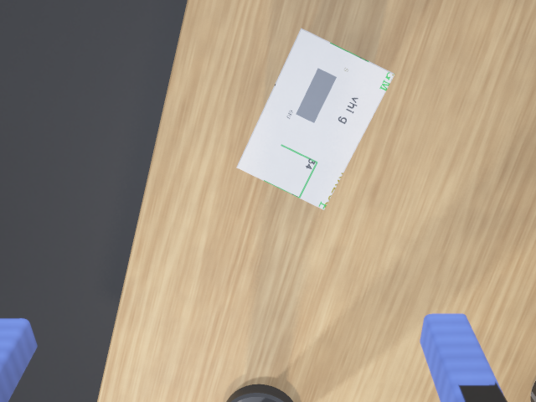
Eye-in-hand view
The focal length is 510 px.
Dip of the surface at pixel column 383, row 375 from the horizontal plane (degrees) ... 0°
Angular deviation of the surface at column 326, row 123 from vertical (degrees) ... 90°
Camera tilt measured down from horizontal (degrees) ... 76°
